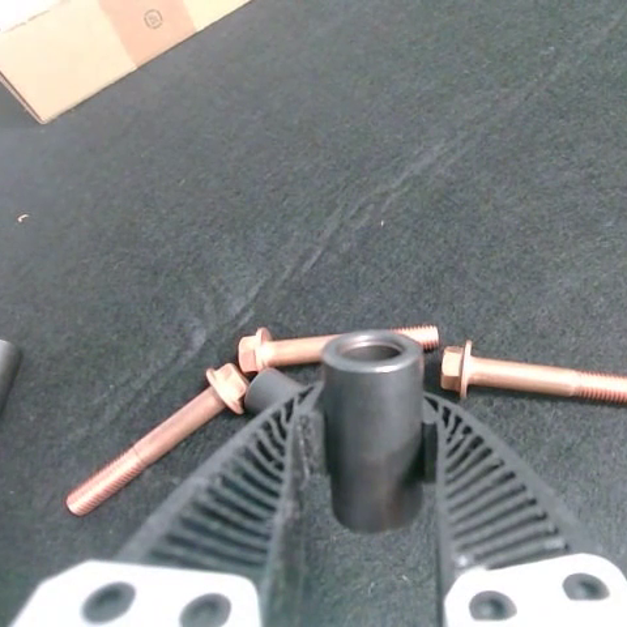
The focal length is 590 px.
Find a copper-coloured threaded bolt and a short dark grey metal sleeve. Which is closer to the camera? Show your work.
Copper-coloured threaded bolt: at (463, 371), depth: about 20.8 cm
Short dark grey metal sleeve: at (372, 369), depth: about 10.9 cm
Comparison: 10.9 < 20.8
Closer to the camera: short dark grey metal sleeve
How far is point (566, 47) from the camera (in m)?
0.303
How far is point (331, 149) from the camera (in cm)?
29.5
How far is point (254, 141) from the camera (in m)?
0.305
